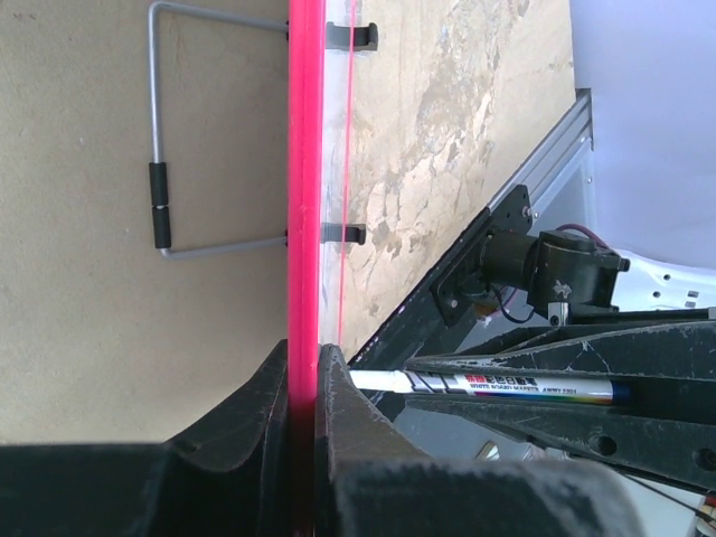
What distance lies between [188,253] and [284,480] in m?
0.25

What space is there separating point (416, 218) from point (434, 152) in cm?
6.8

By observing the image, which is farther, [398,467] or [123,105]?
[123,105]

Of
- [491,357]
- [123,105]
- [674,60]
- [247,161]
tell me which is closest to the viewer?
[491,357]

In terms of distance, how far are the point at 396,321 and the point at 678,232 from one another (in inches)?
20.16

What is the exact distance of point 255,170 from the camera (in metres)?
0.34

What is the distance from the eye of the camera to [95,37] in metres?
0.25

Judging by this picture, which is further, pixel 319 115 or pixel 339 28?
pixel 339 28

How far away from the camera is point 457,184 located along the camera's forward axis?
52.5cm

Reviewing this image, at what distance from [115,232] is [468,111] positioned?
37.3 centimetres

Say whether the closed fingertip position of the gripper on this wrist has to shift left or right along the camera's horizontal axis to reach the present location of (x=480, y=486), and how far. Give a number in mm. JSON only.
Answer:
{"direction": "right", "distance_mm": 24}

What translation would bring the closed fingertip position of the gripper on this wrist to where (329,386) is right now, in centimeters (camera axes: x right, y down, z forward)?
(0.9, 0.0, -4.4)

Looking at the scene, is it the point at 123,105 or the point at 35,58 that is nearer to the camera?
the point at 35,58

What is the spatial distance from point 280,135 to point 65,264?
0.550 feet

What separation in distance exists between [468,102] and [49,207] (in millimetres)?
403

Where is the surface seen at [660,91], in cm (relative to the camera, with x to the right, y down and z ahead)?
(38.7, -22.7, 63.0)

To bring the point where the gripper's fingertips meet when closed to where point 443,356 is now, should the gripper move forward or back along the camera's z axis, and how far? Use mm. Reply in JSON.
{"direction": "forward", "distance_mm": 79}

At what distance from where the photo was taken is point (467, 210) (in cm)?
55.3

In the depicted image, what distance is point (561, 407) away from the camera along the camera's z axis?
19.9 centimetres

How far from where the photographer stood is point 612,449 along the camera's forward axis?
0.636 ft

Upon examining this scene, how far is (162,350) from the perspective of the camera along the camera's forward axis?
0.32 meters

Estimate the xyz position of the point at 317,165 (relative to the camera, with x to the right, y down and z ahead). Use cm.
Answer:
(-0.8, -1.9, 9.0)

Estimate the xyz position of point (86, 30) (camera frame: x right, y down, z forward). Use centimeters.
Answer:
(-14.4, -12.6, 24.7)

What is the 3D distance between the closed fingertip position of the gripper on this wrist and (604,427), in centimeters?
12.6

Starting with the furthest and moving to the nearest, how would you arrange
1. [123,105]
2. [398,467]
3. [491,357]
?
[123,105] > [491,357] > [398,467]

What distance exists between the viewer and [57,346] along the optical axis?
273mm

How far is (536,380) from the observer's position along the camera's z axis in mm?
207
